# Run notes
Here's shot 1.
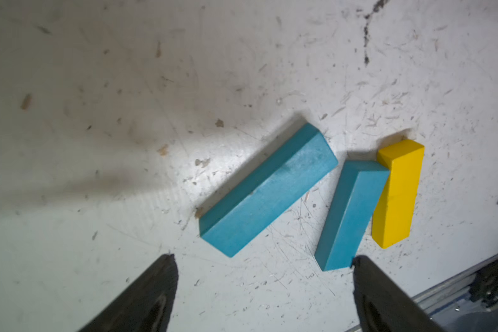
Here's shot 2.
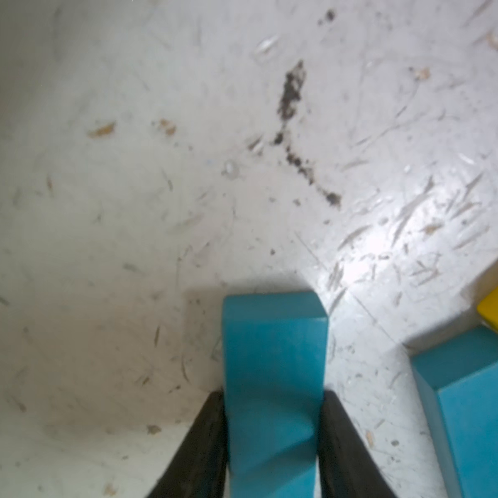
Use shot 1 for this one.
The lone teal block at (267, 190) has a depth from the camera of 0.13 meters.
